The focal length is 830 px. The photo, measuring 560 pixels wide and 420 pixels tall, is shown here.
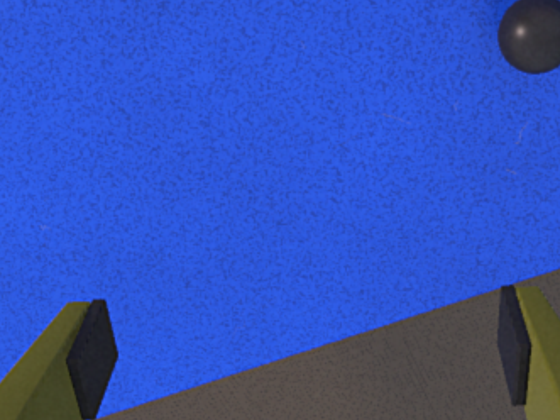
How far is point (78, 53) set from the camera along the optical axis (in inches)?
12.16

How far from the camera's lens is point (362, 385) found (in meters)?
1.443

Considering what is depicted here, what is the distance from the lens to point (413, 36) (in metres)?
0.293

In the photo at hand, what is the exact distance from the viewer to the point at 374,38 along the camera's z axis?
0.966 feet

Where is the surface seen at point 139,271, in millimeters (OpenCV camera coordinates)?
(-58, 26, 354)

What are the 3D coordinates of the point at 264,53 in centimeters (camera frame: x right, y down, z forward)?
(-0.5, -5.5, 30.1)

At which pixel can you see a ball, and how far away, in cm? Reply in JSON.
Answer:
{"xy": [537, 34], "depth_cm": 26.2}

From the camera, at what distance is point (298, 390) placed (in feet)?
4.797

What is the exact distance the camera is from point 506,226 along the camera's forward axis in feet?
1.069

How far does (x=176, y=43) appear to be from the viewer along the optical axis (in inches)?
11.93

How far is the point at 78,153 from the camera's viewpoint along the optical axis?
12.95 inches
